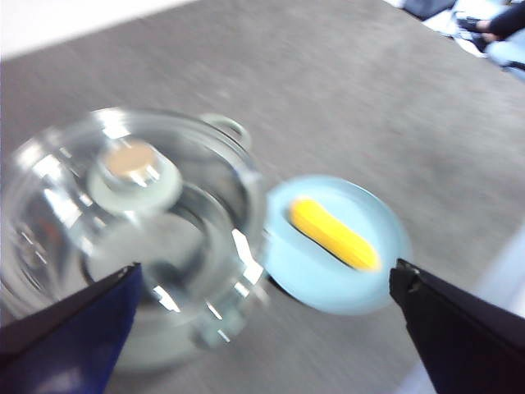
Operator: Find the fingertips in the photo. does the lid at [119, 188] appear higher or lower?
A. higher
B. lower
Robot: A. higher
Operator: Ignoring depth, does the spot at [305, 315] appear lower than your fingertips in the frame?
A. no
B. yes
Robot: B. yes
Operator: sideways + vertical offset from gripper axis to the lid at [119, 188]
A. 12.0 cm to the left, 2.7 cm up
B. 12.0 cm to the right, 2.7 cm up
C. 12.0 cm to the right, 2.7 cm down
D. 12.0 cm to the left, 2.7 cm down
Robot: D. 12.0 cm to the left, 2.7 cm down
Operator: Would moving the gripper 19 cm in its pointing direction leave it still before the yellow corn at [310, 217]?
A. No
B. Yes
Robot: B. Yes
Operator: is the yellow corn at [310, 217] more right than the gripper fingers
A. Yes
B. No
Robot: A. Yes
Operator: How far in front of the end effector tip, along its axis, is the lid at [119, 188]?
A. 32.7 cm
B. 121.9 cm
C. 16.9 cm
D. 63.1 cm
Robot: C. 16.9 cm
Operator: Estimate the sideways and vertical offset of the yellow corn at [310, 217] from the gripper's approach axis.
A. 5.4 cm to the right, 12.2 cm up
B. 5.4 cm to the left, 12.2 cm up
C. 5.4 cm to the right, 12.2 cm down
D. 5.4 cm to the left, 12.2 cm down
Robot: C. 5.4 cm to the right, 12.2 cm down
